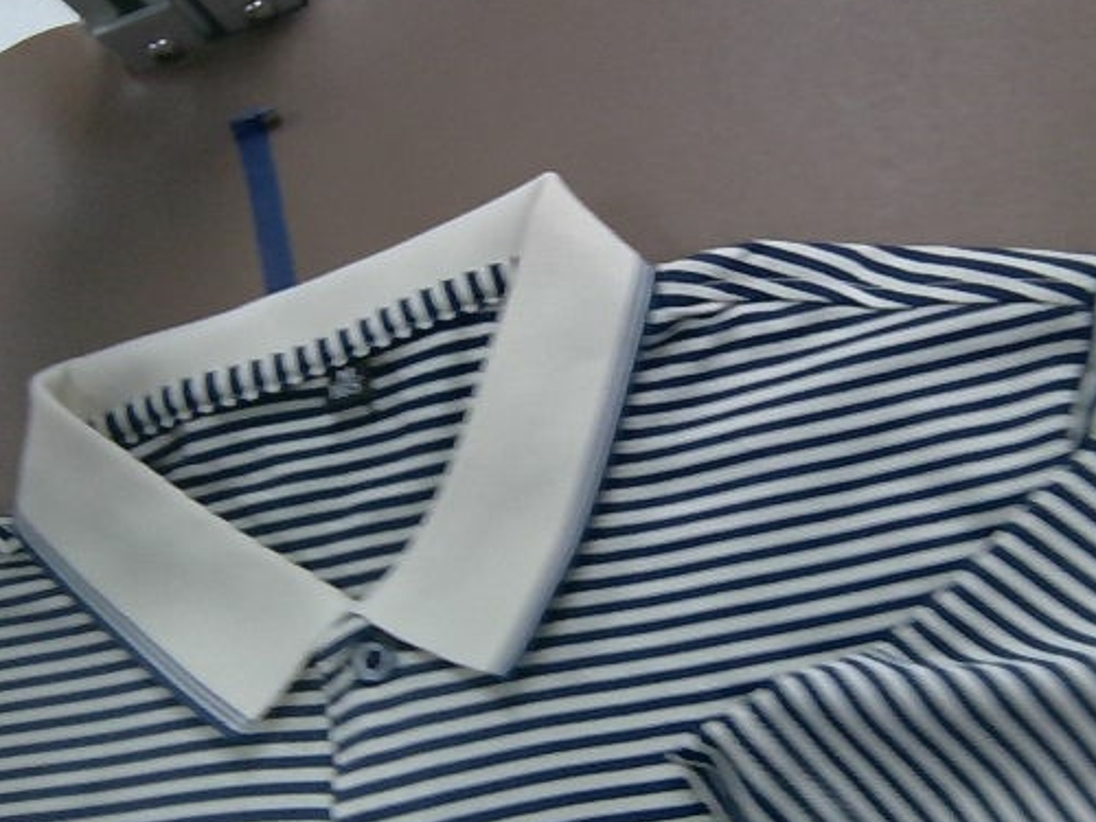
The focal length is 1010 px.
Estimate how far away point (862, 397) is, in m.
0.255
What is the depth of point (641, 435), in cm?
26.5
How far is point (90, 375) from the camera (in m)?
0.292
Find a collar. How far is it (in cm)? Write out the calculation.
Location: (222, 614)
Edges: (79, 597), (626, 384)
Apparent size = sqrt((626 - 79)**2 + (597 - 384)**2) = 587 px
Real size ~ 16.3 cm
Depth = focal length * real size / apparent size = 1010 * 16.3 / 587 = 28.0 cm
